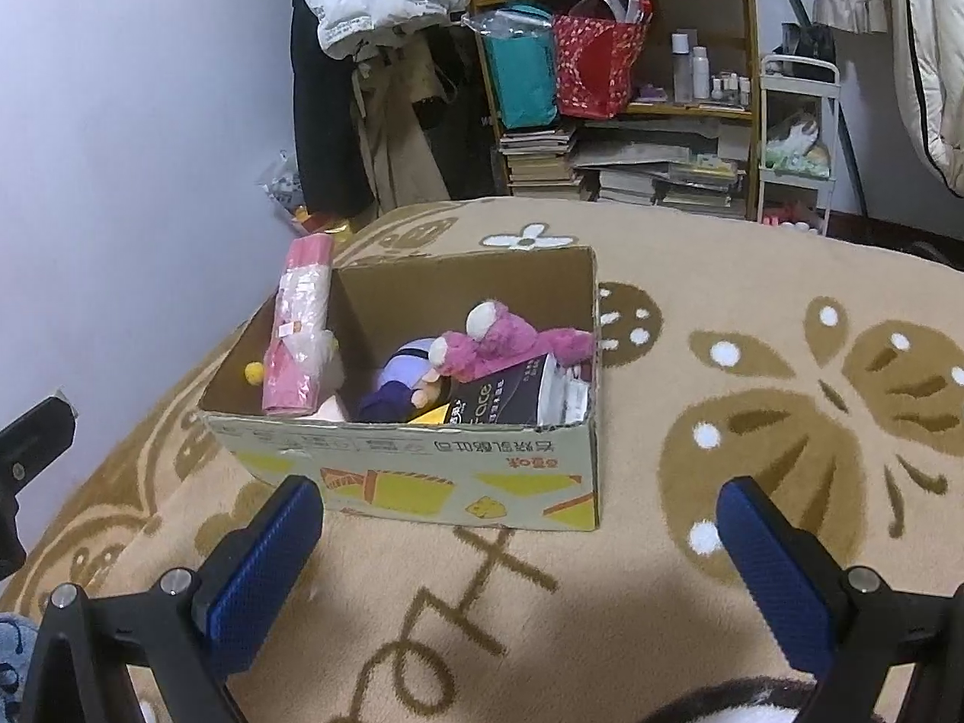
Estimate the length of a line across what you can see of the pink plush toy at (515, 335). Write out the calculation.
True size ~ 8.7 cm
Opposite edges: (430, 348), (570, 328)
Apparent size = sqrt((570 - 430)**2 + (348 - 328)**2) = 141 px
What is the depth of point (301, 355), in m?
0.284
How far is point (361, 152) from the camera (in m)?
1.126
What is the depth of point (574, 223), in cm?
57.0
